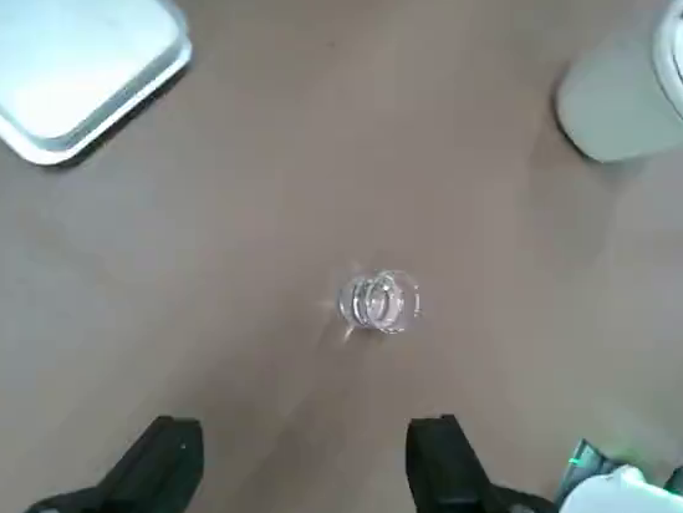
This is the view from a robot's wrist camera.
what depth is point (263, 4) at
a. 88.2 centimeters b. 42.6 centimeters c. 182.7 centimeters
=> b
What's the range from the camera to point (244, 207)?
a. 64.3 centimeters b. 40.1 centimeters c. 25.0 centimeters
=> b
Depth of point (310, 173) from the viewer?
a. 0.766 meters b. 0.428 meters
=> b
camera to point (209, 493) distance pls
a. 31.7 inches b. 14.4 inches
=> b
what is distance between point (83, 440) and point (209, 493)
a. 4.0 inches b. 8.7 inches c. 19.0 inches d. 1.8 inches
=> a
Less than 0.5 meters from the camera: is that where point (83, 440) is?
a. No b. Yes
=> b
